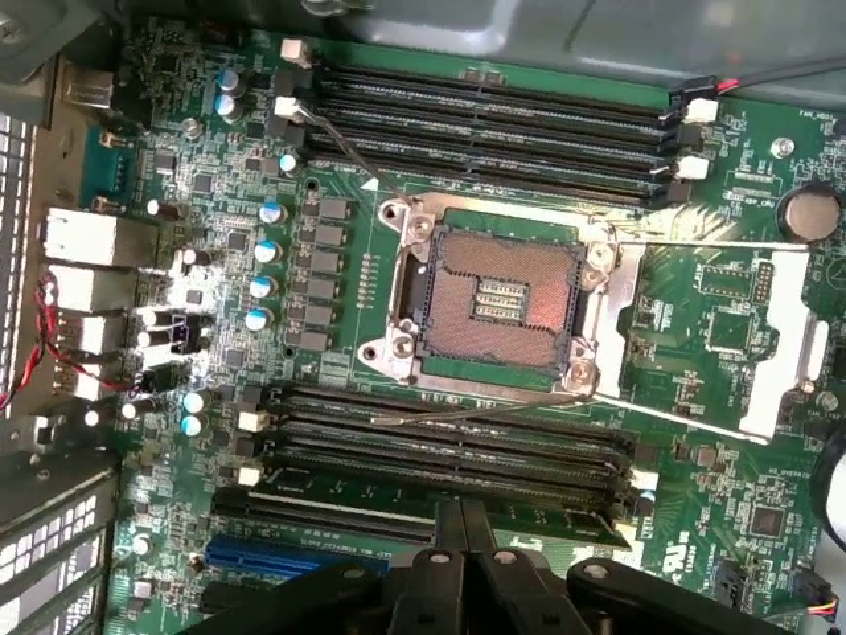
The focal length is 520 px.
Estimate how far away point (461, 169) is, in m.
0.198
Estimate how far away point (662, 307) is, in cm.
20.5
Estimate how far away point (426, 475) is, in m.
0.209
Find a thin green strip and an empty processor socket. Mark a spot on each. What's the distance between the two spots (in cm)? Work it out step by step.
Thin green strip: pixel (555, 520), depth ≈ 19.2 cm
Empty processor socket: pixel (500, 303), depth ≈ 20.5 cm
Gap in the image plane ≈ 8.3 cm
Depth gap = 20.5 − 19.2 = 1.3 cm
Total distance = √(gap in the image plane² + depth gap²) = √(8.3² + 1.3²) = 8.4 cm
